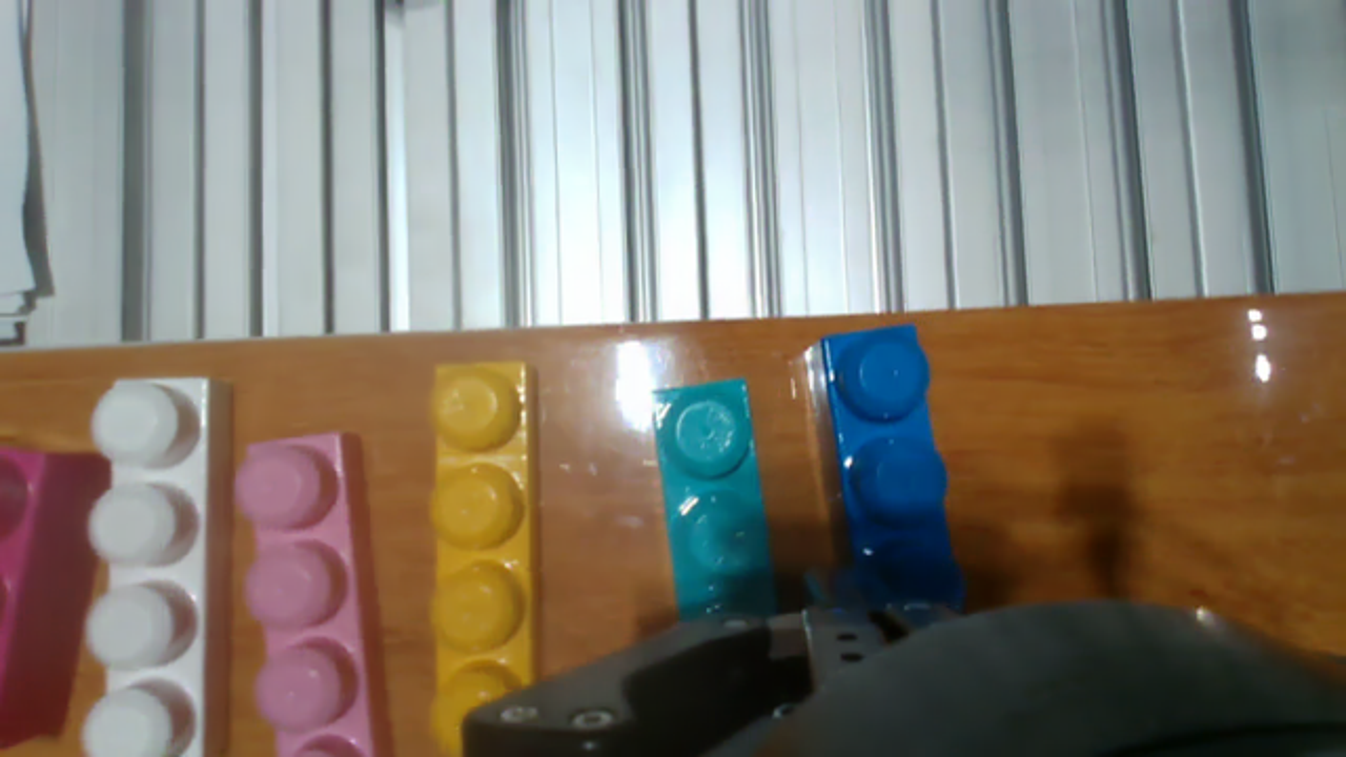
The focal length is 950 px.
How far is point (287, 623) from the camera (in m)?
0.296
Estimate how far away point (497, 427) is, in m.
0.302
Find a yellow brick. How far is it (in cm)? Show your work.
Location: (484, 505)
Opposite edges: (438, 560), (533, 560)
Size in the image = 533 - 438 = 95 px
Physical size: about 3.0 cm
Depth = focal length * physical size / size in the image = 950 * 3.0 / 95 = 30.0 cm
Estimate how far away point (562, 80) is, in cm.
35.0
